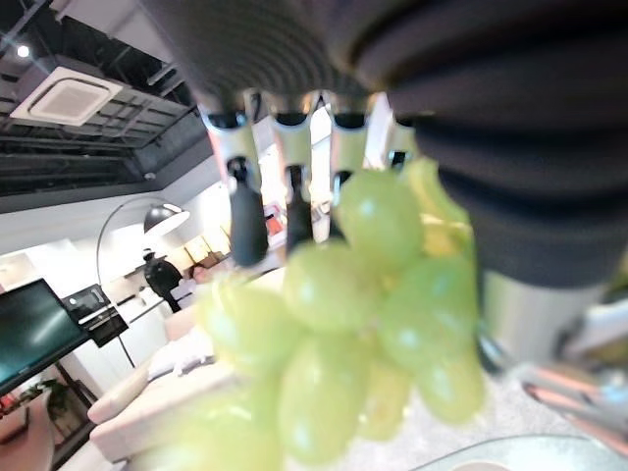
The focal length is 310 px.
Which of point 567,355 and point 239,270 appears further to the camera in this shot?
point 239,270

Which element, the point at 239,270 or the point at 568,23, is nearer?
the point at 568,23

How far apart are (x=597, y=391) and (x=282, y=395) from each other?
0.265ft

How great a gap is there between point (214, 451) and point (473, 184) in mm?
95

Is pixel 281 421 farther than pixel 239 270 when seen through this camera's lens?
No

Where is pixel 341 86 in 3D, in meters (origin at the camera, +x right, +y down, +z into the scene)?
(0.006, -0.044, 0.082)

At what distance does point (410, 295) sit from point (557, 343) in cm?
3.4

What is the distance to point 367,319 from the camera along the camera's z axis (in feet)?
0.28

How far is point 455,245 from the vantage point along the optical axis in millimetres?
91

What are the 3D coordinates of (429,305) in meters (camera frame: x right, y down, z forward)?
(0.029, 0.015, 0.081)

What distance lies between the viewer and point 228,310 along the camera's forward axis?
91 mm

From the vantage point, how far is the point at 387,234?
89 mm

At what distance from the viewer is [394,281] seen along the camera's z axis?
9.0cm

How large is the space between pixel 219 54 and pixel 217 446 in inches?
3.97

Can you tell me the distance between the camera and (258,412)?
88 mm

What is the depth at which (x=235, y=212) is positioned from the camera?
10.8cm

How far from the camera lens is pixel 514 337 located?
0.07 meters
